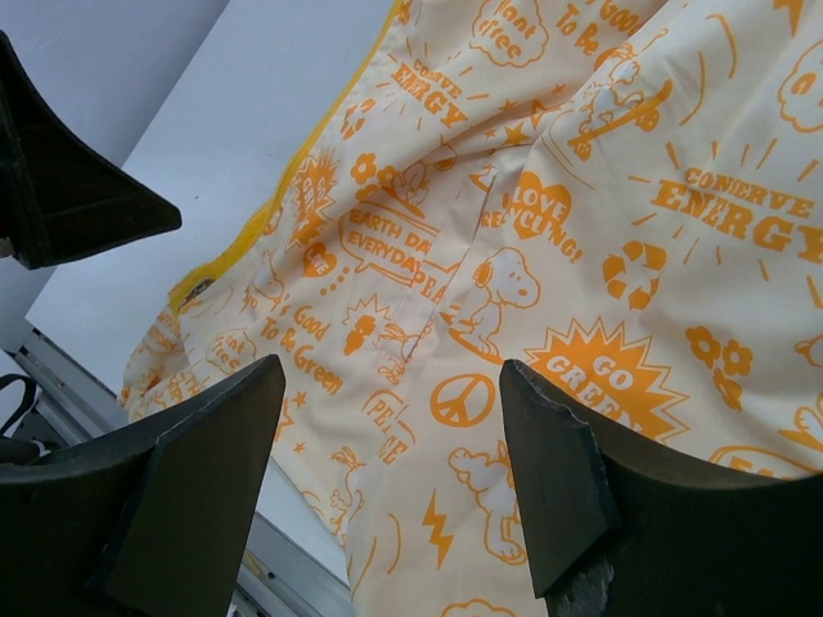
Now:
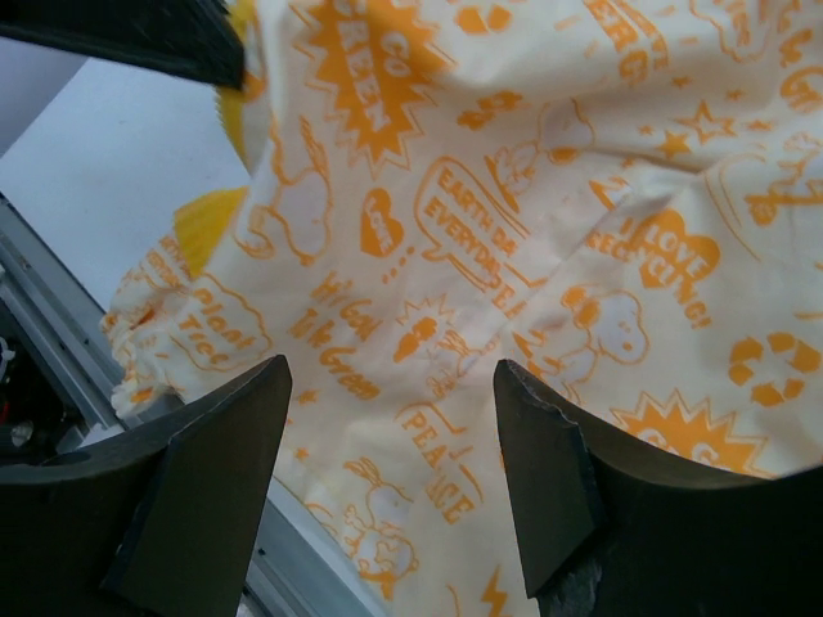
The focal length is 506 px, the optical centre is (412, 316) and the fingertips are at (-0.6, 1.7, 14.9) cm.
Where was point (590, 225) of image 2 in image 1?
[479, 208]
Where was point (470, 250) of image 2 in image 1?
[385, 255]
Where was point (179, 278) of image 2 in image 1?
[170, 339]
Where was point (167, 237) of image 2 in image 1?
[163, 313]
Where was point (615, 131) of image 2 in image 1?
[471, 142]
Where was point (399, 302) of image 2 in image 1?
[341, 309]
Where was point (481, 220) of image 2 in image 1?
[390, 231]
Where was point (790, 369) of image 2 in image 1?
[648, 270]
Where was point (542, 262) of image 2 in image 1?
[452, 250]
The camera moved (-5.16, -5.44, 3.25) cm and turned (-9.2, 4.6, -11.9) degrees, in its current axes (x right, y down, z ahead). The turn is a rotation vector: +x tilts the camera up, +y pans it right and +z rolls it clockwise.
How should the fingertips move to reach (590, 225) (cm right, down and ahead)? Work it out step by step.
Match in image 1: (479, 208)
Lens distortion: small
Corrected for the turn = (479, 208) rotated by (9.2, -4.6, 11.9) degrees = (471, 134)
Shift in x = 471 − 590 = -119 px
Pixels from centre = 471 − 412 = 59 px
Depth = (focal length × move right − pixels from centre × move ahead) ÷ shift = (506 × (-5.16) − 59 × 3.25) ÷ (-119) = (-2610.96 − 191.75) ÷ (-119) = -2802.71 ÷ (-119) = 23.6 cm
Right of the camera = (x − centre x) × depth ÷ focal length = (590 − 412) × 23.6 ÷ 506 = 8.3 cm
Down from the camera = (y − centre y) × depth ÷ focal length = (225 − 316) × 23.6 ÷ 506 = -4.2 cm
From the fingertips = (right, down, depth) − fingertips = (8.3, -4.2, 23.6) − (-0.6, 1.7, 14.9) = (8.9, -5.9, 8.7) cm
If I closed now, would that point be between the fingertips? no
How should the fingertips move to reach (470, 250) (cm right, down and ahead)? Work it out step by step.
Match in image 1: (385, 255)
Lens distortion: small
Corrected for the turn = (385, 255) rotated by (9.2, -4.6, 11.9) degrees = (365, 161)
Shift in x = 365 − 470 = -105 px
Pixels from centre = 365 − 412 = -47 px
Depth = (focal length × move right − pixels from centre × move ahead) ÷ shift = (506 × (-5.16) − (-47) × 3.25) ÷ (-105) = (-2610.96 − (-152.75)) ÷ (-105) = -2458.21 ÷ (-105) = 23.4 cm
Right of the camera = (x − centre x) × depth ÷ focal length = (470 − 412) × 23.4 ÷ 506 = 2.7 cm
Down from the camera = (y − centre y) × depth ÷ focal length = (250 − 316) × 23.4 ÷ 506 = -3.1 cm
From the fingertips = (right, down, depth) − fingertips = (2.7, -3.1, 23.4) − (-0.6, 1.7, 14.9) = (3.3, -4.8, 8.5) cm
If I closed now, would that point be between the fingertips? no
